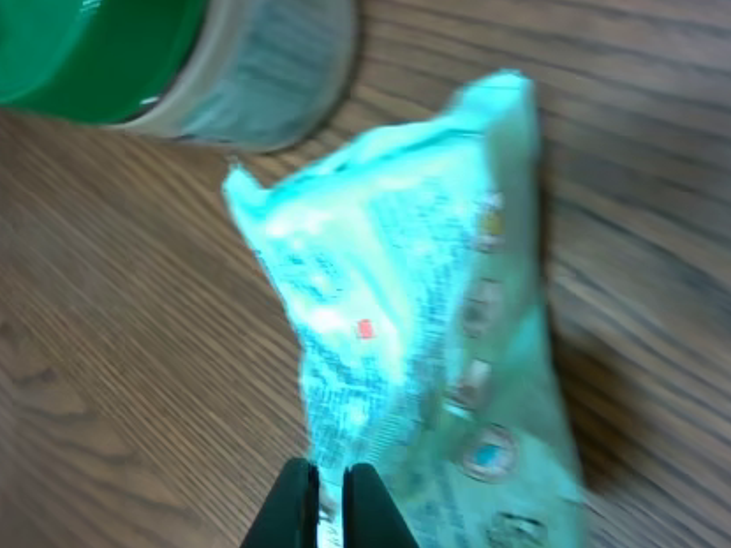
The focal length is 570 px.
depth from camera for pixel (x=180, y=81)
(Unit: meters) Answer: Roughly 0.119 m.
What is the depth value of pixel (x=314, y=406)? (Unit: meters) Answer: Around 0.151 m.
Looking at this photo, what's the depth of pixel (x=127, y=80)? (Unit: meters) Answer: Depth: 0.110 m.
